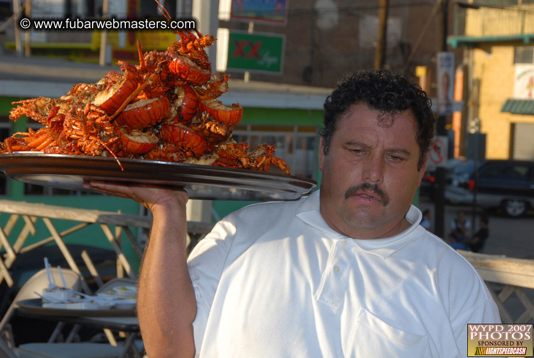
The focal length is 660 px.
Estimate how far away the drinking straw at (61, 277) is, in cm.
471.7
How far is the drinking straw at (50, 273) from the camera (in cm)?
466.8
